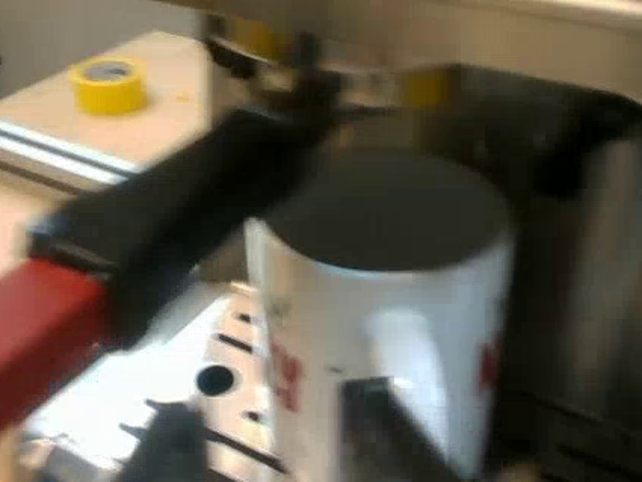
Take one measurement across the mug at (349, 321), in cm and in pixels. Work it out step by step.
Physical span: about 7.9 cm
Endpoints: (258, 334), (505, 300)
Span in the image = sqrt((505 - 258)^2 + (334 - 300)^2) = 249 px
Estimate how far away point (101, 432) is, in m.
0.344
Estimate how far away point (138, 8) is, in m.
1.331
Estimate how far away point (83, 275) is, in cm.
18.2
